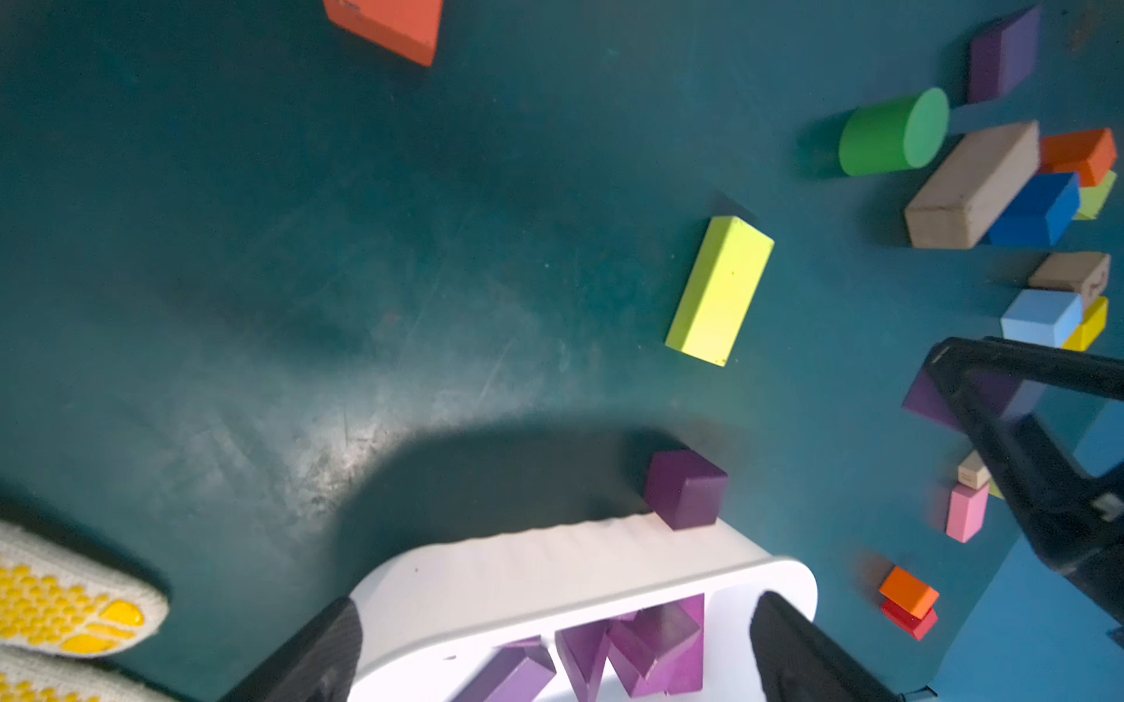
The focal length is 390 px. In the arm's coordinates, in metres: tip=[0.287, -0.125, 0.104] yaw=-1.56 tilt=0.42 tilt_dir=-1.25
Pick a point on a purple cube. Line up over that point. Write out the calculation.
Purple cube: at (685, 489)
Spot straight below the gripper: (473, 433)
Offset right in the image ≈ 0.098 m
Offset up in the image ≈ -0.035 m
Image right, in the arm's axes = (cos(yaw), sin(yaw)) = (cos(-1.56), sin(-1.56)) = (0.011, -1.000)
Image up, in the arm's axes = (-sin(yaw), cos(yaw)) = (1.000, 0.011)
Move = offset right × image right + offset up × image up = 0.098 × (0.011, -1.000) + (-0.035) × (1.000, 0.011) = (-0.034, -0.098) m
Goal = tip + move = (0.287, -0.125) + (-0.034, -0.098) = (0.253, -0.223) m
Distance to move = √((-0.034)² + (-0.098)²) = 0.104 m
Already lined up (within 0.02 m)? 0.104 ≥ 0.02, so no
